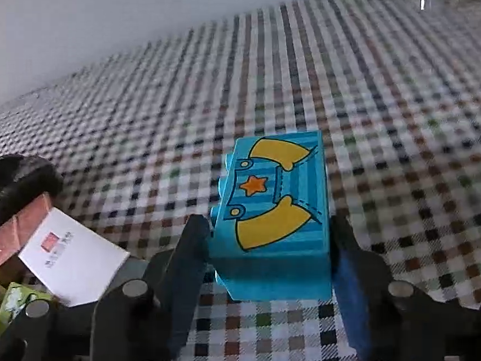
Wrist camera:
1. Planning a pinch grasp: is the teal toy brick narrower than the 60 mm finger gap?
Yes
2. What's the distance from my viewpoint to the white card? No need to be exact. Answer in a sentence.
Along the camera's viewing axis, the white card is 139 mm out.
